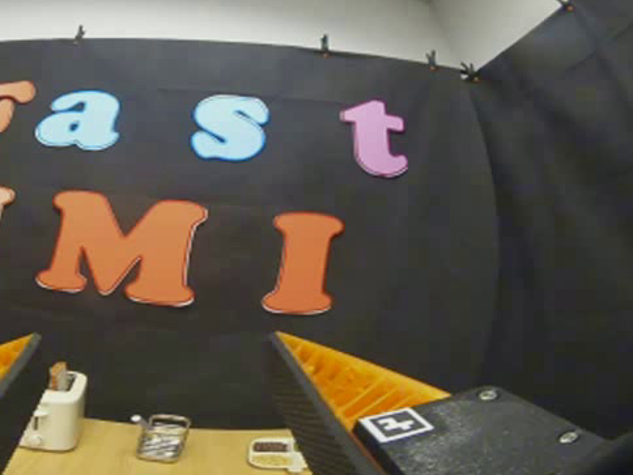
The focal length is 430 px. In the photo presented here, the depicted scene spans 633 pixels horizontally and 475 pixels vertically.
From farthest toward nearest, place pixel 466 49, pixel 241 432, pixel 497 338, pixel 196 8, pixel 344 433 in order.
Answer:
pixel 466 49 → pixel 196 8 → pixel 497 338 → pixel 241 432 → pixel 344 433

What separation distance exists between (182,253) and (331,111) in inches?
23.82

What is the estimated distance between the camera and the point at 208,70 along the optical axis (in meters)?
1.077

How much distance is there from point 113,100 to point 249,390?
0.923 metres

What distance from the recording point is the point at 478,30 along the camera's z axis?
6.555ft

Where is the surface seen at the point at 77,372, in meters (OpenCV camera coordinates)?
(-0.520, 0.383, 0.845)

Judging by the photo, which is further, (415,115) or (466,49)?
(466,49)

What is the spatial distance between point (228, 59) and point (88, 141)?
48.5cm

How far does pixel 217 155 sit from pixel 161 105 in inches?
8.62

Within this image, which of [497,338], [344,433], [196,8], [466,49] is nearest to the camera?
[344,433]

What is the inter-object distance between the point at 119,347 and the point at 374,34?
6.631ft

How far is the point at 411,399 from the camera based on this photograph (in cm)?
11.1

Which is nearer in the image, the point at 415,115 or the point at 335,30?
the point at 415,115

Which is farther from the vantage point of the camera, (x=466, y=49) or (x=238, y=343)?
(x=466, y=49)

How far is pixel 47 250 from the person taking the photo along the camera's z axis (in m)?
0.862

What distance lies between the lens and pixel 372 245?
3.680ft

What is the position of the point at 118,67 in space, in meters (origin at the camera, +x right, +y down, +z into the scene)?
(-0.516, -0.541, 0.995)

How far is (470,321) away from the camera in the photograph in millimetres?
1170

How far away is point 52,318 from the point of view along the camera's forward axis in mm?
844

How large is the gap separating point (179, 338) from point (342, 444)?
3.053 ft

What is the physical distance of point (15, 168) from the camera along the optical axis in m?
0.858

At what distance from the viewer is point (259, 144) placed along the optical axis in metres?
1.078

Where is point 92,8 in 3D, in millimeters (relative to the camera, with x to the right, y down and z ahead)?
(-869, -1127, 1384)
